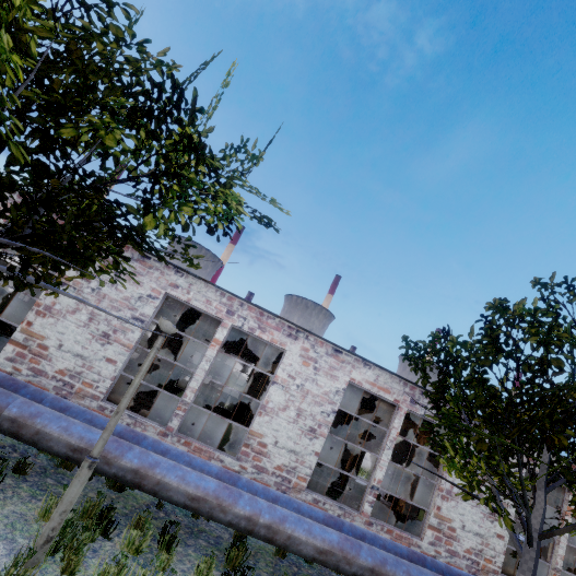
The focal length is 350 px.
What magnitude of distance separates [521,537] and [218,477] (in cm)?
5484

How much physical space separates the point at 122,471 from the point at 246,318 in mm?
4983

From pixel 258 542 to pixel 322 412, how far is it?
341 cm

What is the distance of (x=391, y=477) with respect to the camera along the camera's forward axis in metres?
21.5

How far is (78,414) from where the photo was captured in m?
6.70

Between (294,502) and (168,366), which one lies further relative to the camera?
(168,366)

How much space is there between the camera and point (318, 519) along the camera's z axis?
22.5 ft

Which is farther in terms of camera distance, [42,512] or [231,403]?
[231,403]

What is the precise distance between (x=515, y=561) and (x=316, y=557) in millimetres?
9329

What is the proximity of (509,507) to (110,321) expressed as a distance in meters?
12.6

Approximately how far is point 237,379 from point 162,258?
2829cm

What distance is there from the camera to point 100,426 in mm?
6683

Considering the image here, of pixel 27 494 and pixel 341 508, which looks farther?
pixel 341 508

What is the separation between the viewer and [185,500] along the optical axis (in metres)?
5.67

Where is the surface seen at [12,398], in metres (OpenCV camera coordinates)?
(-4.41, 1.80, 5.80)

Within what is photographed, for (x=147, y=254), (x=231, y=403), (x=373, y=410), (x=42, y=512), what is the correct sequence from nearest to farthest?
1. (x=42, y=512)
2. (x=147, y=254)
3. (x=373, y=410)
4. (x=231, y=403)

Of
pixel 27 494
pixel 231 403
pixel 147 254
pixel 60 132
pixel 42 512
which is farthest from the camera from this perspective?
pixel 231 403

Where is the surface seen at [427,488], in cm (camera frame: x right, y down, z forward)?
(906, 1297, 2141)

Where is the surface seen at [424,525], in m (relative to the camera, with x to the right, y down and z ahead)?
(3.91, 6.78, 9.40)

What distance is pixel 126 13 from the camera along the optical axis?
3761mm

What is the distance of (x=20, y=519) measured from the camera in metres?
5.02

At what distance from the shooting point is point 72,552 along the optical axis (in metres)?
4.44

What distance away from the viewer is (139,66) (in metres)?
4.12
